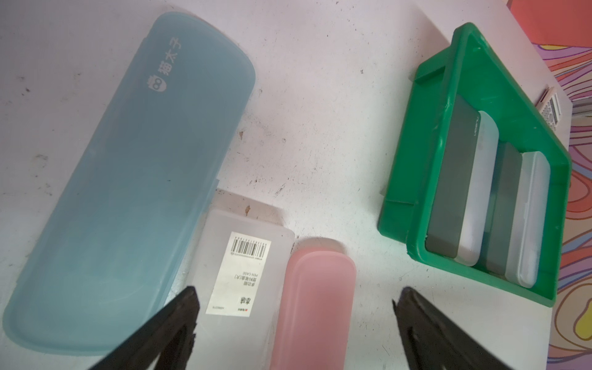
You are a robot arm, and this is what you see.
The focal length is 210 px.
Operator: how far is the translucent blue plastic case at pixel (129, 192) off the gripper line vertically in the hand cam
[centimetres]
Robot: 2.3 cm up
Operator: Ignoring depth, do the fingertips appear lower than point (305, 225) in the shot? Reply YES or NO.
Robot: YES
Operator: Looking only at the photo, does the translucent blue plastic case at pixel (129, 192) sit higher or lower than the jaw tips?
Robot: higher
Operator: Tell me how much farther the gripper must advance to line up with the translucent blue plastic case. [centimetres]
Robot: approx. 5.3 cm
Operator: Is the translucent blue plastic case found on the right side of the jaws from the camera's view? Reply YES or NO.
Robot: NO
